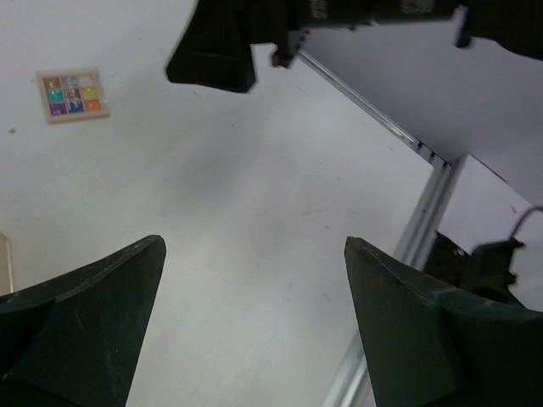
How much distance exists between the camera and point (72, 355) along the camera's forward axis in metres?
0.082

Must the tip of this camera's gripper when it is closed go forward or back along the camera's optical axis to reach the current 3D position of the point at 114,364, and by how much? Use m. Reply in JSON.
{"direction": "back", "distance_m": 0.045}

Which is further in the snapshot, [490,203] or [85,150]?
[490,203]

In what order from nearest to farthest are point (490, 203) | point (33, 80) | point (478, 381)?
point (478, 381) < point (33, 80) < point (490, 203)

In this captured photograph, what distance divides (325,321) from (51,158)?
0.385 metres

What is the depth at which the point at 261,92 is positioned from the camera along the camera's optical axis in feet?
1.684

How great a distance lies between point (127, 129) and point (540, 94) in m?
0.582

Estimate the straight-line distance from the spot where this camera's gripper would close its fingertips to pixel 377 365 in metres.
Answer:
0.069

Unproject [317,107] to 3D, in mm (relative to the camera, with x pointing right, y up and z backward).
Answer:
(85, 161, -539)

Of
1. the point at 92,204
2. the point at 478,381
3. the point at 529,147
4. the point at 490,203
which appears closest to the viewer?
the point at 478,381

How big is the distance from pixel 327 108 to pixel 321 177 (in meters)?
0.128

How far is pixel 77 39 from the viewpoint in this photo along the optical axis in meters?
0.448

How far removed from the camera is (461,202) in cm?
56.2

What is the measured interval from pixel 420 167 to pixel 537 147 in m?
0.183

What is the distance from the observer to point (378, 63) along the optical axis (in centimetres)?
56.1

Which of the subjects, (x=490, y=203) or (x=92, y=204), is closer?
(x=92, y=204)

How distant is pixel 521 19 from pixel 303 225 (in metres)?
0.322

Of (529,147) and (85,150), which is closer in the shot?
(85,150)

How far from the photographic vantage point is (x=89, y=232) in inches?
14.60

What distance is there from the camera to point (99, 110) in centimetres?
41.7

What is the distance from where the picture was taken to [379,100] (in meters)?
0.611

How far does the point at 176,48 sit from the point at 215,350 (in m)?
0.304

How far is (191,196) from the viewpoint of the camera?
1.385 feet

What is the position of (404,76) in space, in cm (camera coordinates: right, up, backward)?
(23.5, 21.9, -55.7)

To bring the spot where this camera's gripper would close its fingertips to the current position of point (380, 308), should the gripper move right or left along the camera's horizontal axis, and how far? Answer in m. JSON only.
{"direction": "right", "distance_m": 0.042}

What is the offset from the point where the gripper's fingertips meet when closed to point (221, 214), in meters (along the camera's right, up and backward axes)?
(-0.050, 0.007, -0.277)

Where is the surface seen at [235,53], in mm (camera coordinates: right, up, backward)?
(-20, 104, -225)
